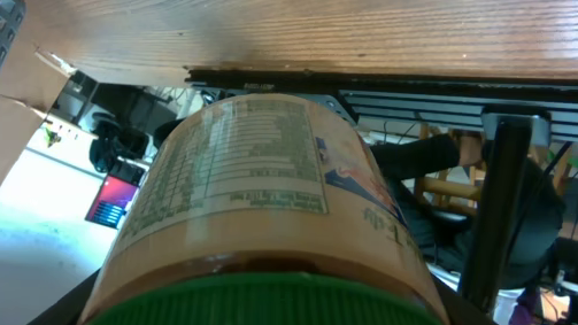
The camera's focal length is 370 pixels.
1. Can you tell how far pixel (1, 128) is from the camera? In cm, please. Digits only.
74.2
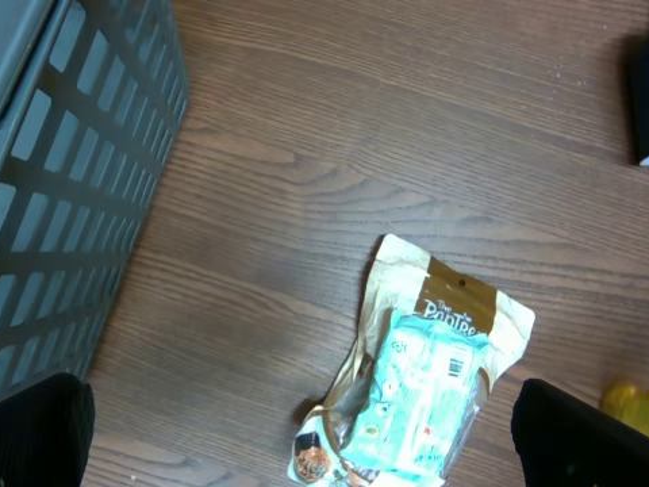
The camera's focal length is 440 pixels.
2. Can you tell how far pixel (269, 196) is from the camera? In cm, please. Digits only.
39.5
